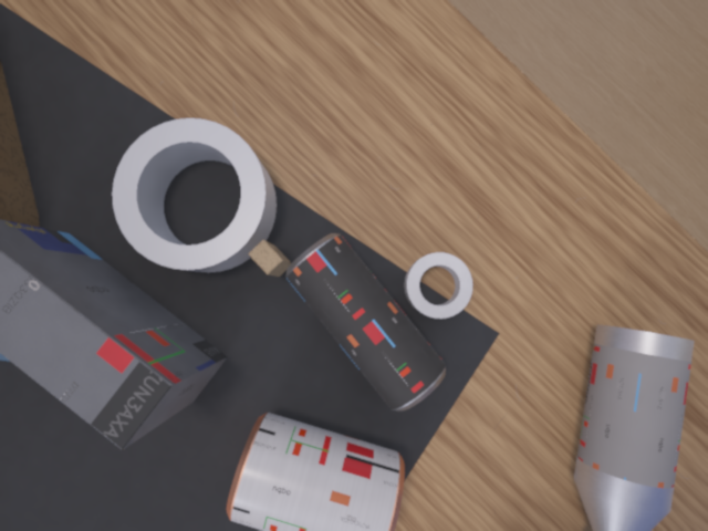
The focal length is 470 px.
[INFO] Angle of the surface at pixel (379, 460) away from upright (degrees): 23
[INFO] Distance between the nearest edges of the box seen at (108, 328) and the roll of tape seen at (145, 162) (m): 0.033
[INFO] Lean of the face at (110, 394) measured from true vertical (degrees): 90
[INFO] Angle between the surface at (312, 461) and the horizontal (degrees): 42
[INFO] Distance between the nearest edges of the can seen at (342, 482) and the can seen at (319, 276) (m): 0.028
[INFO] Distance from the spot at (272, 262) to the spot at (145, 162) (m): 0.119
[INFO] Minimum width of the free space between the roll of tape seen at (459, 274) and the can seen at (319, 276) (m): 0.011
